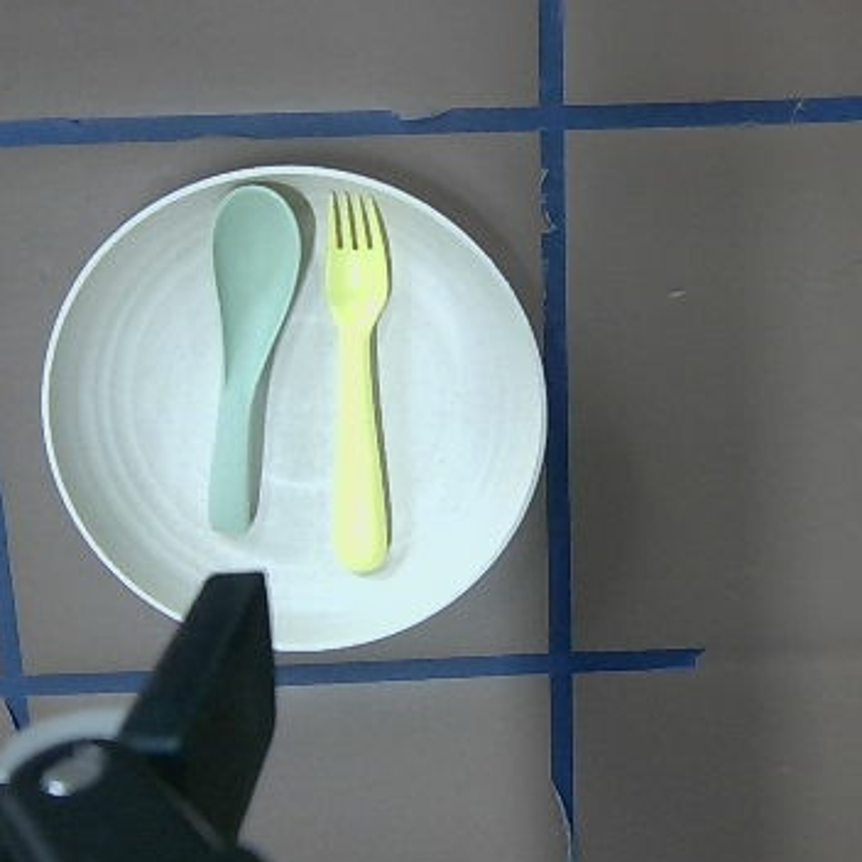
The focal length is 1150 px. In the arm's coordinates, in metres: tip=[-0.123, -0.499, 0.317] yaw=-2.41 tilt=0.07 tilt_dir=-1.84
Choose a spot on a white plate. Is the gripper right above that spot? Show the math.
White plate: pixel (131, 380)
Spot straight below the gripper: (532, 285)
Error right in the picture ≈ -0.165 m
Error up in the picture ≈ -0.035 m
Picture right, in the arm's axes = (cos(yaw), sin(yaw)) = (cos(-2.41), sin(-2.41)) = (-0.744, -0.668)
Picture up, in the arm's axes = (-sin(yaw), cos(yaw)) = (0.668, -0.744)
Move = error right * picture right + error up * picture up = -0.165 * (-0.744, -0.668) + (-0.035) * (0.668, -0.744) = (0.099, 0.136) m
Goal = tip + move = (-0.123, -0.499) + (0.099, 0.136) = (-0.024, -0.363) m
Distance to move = sqrt(0.099^2 + 0.136^2) = 0.168 m
Lined up (within 0.02 m)? 0.168 >= 0.02, so no
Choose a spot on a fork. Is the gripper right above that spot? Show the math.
Fork: pixel (353, 253)
Spot straight below the gripper: (532, 285)
Error right in the picture ≈ -0.071 m
Error up in the picture ≈ 0.015 m
Picture right, in the arm's axes = (cos(yaw), sin(yaw)) = (cos(-2.41), sin(-2.41)) = (-0.744, -0.668)
Picture up, in the arm's axes = (-sin(yaw), cos(yaw)) = (0.668, -0.744)
Move = error right * picture right + error up * picture up = -0.071 * (-0.744, -0.668) + 0.015 * (0.668, -0.744) = (0.063, 0.036) m
Goal = tip + move = (-0.123, -0.499) + (0.063, 0.036) = (-0.060, -0.463) m
Distance to move = sqrt(0.063^2 + 0.036^2) = 0.073 m
Lined up (within 0.02 m)? 0.073 >= 0.02, so no
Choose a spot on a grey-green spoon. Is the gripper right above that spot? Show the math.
Grey-green spoon: pixel (255, 246)
Spot straight below the gripper: (532, 285)
Error right in the picture ≈ -0.109 m
Error up in the picture ≈ 0.020 m
Picture right, in the arm's axes = (cos(yaw), sin(yaw)) = (cos(-2.41), sin(-2.41)) = (-0.744, -0.668)
Picture up, in the arm's axes = (-sin(yaw), cos(yaw)) = (0.668, -0.744)
Move = error right * picture right + error up * picture up = -0.109 * (-0.744, -0.668) + 0.020 * (0.668, -0.744) = (0.094, 0.058) m
Goal = tip + move = (-0.123, -0.499) + (0.094, 0.058) = (-0.029, -0.441) m
Distance to move = sqrt(0.094^2 + 0.058^2) = 0.110 m
Lined up (within 0.02 m)? 0.110 >= 0.02, so no
